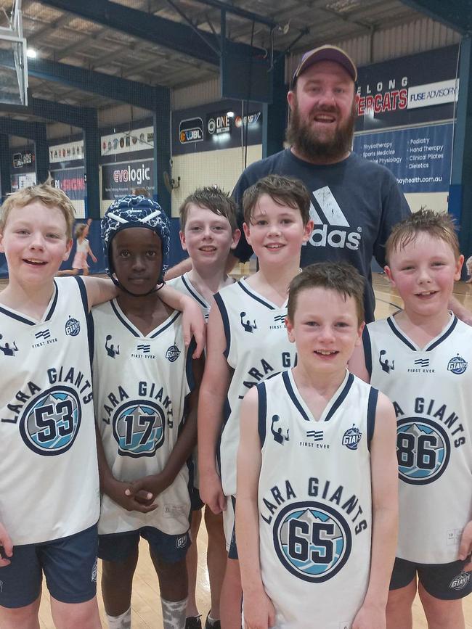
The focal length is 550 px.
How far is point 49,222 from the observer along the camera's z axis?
160 cm

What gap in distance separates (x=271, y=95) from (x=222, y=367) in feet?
34.9

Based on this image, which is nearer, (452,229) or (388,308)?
(452,229)

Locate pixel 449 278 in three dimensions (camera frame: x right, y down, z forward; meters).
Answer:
(0.60, -0.10, 1.55)

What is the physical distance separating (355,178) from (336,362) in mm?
863

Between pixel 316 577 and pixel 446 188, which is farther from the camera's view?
pixel 446 188

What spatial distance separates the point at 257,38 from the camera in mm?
11617

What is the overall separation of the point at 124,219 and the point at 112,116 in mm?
17576

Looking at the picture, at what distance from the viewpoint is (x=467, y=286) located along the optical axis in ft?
31.1

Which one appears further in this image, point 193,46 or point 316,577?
point 193,46

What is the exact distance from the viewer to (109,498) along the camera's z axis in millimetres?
1728

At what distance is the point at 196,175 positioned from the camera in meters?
15.1

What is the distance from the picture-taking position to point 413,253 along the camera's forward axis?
1.57 metres

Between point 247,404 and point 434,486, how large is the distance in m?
0.59

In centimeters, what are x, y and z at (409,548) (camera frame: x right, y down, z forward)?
(49, 66, 155)

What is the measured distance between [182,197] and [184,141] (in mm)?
1548

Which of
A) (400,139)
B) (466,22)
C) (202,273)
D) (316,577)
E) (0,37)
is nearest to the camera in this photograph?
(316,577)

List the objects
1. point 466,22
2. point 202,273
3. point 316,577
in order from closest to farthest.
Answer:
point 316,577 → point 202,273 → point 466,22

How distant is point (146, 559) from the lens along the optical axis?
2533 millimetres

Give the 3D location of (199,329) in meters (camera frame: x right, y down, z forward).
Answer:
(-0.12, 0.05, 1.73)

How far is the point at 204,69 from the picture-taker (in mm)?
13719

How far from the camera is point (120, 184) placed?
17781 millimetres

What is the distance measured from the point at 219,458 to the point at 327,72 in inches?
53.0
